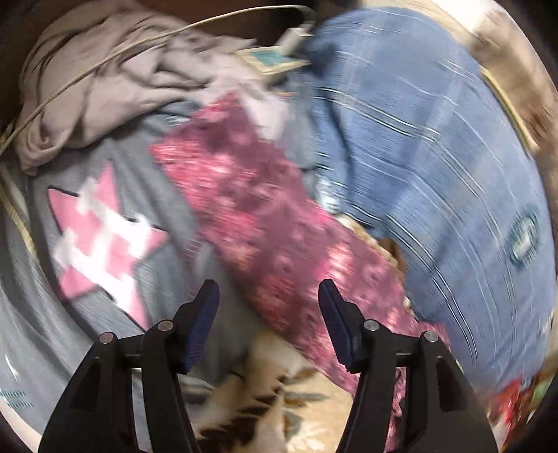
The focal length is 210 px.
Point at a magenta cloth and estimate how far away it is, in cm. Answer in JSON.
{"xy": [278, 243], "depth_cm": 16.6}
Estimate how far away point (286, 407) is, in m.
0.175
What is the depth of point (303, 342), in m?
0.178
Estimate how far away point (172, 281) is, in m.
0.125
